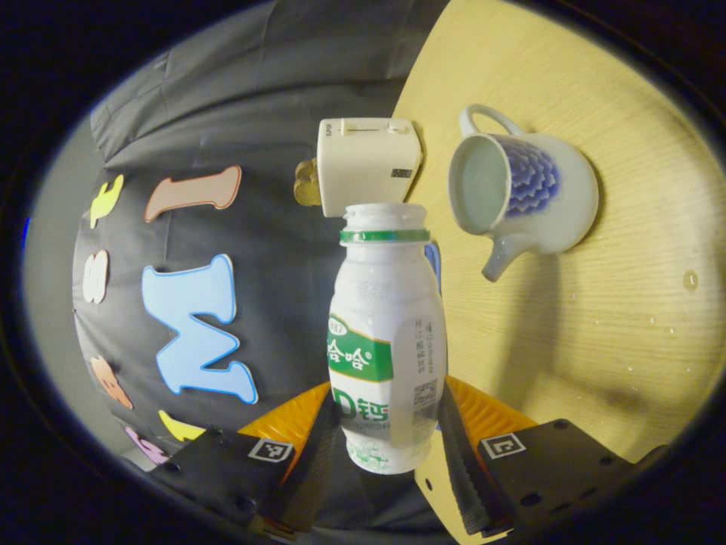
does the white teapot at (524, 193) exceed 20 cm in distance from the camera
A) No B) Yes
A
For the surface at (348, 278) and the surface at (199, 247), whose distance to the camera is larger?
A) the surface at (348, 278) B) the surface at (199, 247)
B
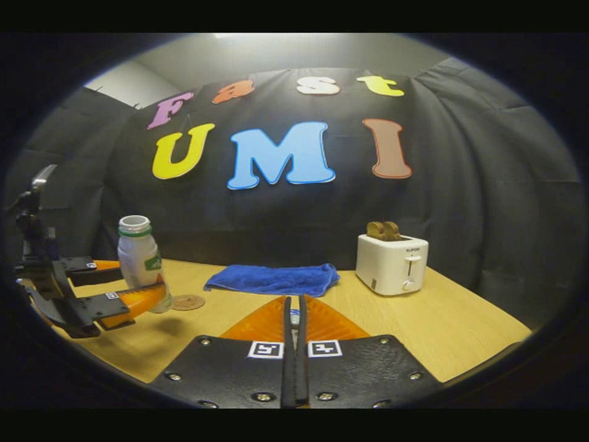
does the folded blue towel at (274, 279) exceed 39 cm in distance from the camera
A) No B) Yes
B
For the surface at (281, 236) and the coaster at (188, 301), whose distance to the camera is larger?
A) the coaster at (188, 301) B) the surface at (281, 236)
B
